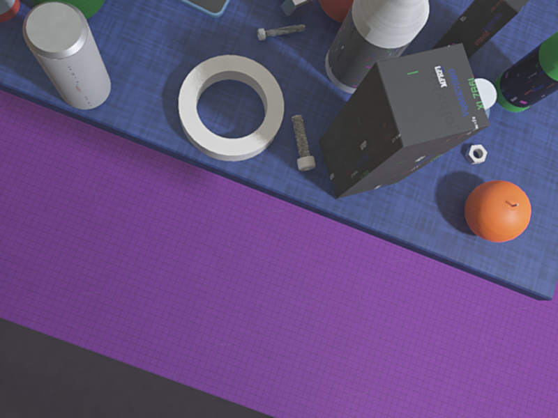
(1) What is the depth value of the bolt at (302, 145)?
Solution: approximately 61.5 centimetres
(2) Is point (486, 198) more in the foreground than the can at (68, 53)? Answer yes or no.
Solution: no
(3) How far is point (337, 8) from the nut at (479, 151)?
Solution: approximately 22.9 centimetres
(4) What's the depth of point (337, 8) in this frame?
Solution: approximately 61.3 centimetres
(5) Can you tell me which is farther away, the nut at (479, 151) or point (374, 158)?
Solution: the nut at (479, 151)
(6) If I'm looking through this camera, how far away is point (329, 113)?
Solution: approximately 63.9 centimetres
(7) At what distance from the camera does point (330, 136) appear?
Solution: approximately 58.4 centimetres
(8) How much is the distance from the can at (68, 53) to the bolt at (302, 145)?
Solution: approximately 25.3 centimetres
